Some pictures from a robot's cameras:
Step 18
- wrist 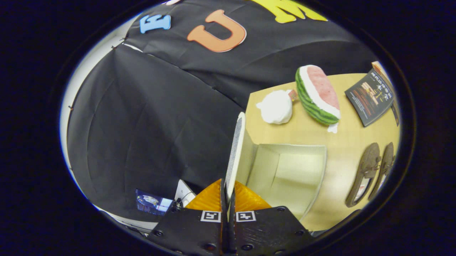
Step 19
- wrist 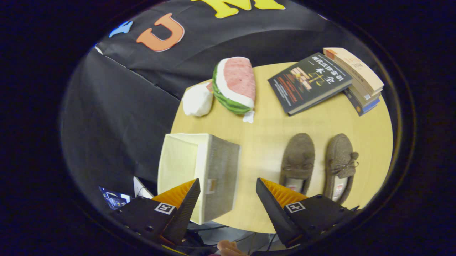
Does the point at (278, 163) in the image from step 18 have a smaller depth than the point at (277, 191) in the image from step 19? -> no
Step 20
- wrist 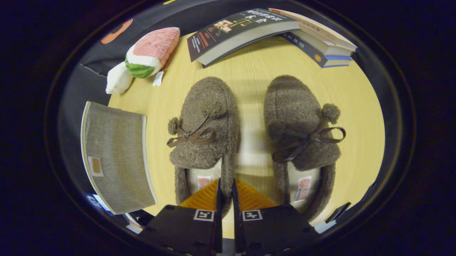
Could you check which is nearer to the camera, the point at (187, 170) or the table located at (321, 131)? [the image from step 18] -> table located at (321, 131)
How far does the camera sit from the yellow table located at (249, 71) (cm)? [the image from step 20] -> 19.6
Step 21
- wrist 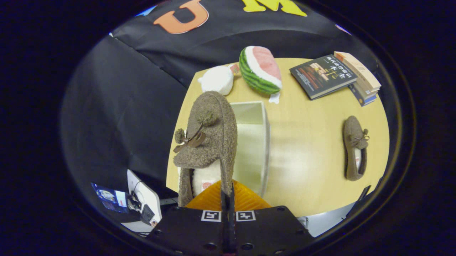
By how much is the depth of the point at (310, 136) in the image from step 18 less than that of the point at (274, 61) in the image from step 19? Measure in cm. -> 12.3
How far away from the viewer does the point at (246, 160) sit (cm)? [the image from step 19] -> 34.8
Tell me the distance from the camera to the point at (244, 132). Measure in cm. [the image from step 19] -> 38.8
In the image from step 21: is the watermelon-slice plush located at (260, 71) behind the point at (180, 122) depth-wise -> no
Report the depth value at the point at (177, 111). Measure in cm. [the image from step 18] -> 79.4
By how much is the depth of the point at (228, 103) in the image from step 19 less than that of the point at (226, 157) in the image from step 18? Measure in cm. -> 75.0
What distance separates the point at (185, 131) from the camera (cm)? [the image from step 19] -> 54.5
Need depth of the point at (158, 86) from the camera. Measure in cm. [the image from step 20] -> 24.1
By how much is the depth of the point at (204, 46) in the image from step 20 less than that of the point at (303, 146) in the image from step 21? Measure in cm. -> 13.4
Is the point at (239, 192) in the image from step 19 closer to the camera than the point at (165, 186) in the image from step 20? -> no
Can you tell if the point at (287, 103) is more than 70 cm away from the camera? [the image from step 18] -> no
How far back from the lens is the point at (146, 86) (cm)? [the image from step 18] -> 61.4
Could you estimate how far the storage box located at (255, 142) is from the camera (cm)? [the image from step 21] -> 35.9
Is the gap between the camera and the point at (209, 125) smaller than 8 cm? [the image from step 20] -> no
